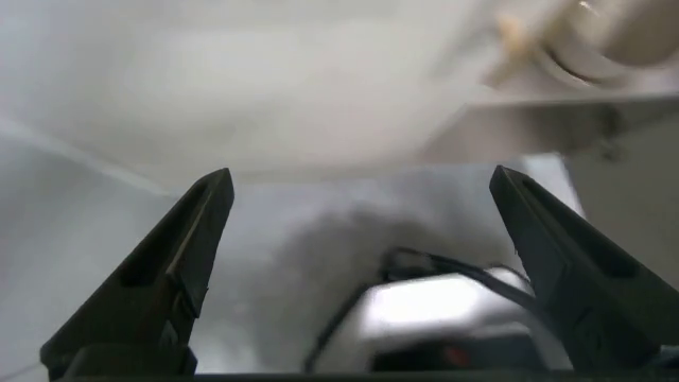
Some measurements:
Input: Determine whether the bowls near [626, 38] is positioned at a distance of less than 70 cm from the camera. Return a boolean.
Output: True
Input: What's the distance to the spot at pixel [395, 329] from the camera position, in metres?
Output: Roughly 0.529 m from the viewpoint.
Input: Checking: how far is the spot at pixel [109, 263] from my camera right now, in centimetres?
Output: It's roughly 46.4 cm from the lens.
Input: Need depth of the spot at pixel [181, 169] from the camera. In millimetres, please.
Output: Its depth is about 431 mm.
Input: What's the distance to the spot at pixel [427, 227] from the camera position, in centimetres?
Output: Around 78.1 cm.
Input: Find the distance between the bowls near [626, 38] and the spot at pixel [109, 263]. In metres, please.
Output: ~0.693 m
